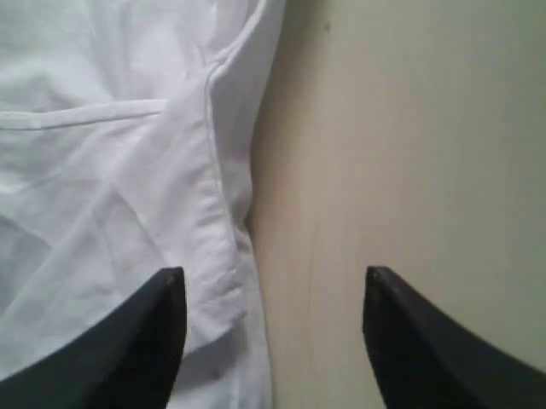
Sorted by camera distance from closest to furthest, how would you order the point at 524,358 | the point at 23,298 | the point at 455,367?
the point at 455,367, the point at 524,358, the point at 23,298

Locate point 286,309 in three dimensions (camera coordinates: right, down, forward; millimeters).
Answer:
(7, 56, 189)

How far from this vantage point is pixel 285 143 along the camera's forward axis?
198mm

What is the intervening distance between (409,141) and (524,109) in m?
0.047

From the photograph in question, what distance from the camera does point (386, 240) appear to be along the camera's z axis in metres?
0.183

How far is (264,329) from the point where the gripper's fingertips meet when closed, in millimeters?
78

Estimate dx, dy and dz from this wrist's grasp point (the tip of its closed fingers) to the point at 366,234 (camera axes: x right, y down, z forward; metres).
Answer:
(0.040, -0.010, 0.065)

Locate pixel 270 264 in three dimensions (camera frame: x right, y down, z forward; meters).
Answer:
(0.000, 0.037, 0.194)

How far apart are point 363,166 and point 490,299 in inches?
2.92

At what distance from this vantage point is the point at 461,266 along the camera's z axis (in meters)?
0.176

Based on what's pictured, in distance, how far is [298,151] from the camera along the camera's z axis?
0.643ft

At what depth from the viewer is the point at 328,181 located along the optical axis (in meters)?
0.191

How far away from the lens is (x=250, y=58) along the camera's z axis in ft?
0.620

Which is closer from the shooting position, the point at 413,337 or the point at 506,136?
the point at 413,337

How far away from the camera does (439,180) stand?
0.598ft

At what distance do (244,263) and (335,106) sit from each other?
3.29 inches

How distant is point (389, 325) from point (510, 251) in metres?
0.105

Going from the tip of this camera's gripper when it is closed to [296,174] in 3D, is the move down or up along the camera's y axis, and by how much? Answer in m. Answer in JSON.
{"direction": "up", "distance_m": 0.037}

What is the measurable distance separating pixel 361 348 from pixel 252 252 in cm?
6.2

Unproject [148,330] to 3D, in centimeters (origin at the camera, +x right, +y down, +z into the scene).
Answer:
(-2.5, 3.0, 8.7)

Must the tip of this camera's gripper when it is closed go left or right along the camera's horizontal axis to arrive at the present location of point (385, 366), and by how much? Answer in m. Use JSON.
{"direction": "right", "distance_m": 0.025}

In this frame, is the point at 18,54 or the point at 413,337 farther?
the point at 18,54

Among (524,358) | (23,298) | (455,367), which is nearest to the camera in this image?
(455,367)

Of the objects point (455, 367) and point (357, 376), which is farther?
point (357, 376)

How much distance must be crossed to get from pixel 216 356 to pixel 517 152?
15.7cm

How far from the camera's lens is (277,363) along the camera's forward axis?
0.188 meters

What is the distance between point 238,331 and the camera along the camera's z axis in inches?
7.51
